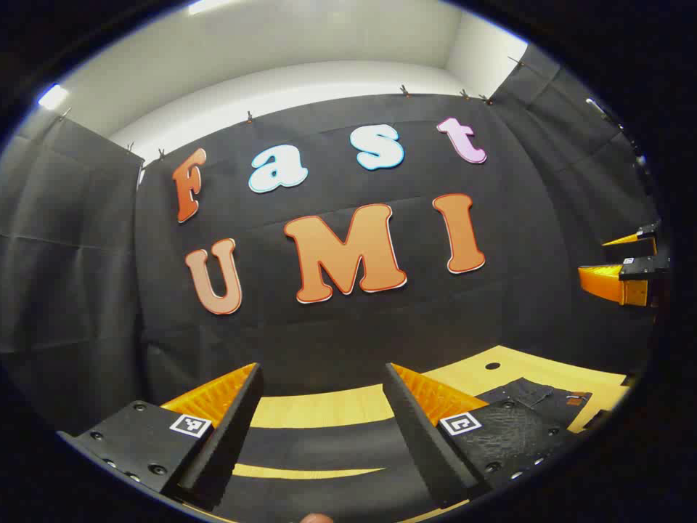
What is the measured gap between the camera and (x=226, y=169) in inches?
35.38

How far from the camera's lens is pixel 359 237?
0.797 meters

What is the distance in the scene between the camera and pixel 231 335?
79.9cm

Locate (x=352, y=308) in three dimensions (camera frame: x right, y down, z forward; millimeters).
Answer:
(16, 182, 785)

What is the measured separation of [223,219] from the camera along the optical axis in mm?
866

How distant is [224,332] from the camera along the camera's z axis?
2.629 feet

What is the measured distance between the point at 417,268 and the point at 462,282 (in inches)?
6.83

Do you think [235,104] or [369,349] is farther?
[235,104]

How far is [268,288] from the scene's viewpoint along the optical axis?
81.9cm

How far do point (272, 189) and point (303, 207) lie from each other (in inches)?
6.92

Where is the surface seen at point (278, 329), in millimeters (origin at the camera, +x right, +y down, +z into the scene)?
(-253, 284, 792)

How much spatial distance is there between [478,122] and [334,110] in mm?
735

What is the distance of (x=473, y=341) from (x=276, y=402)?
2.509 ft

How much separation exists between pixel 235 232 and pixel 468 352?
3.415 ft

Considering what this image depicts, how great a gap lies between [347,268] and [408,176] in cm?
45.7

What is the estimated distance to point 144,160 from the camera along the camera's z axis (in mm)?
1012

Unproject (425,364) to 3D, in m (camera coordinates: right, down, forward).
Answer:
(0.273, 0.395, 0.699)

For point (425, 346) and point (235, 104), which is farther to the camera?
point (235, 104)

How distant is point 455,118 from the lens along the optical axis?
2.761 ft

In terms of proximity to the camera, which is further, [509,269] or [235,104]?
[235,104]

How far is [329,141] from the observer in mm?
878
